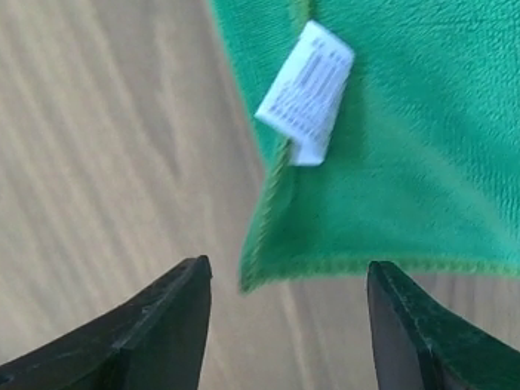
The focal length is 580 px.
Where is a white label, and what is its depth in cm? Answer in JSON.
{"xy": [307, 92], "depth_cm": 13.4}
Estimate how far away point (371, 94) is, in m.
0.147
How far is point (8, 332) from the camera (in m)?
0.283
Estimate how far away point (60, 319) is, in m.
0.261
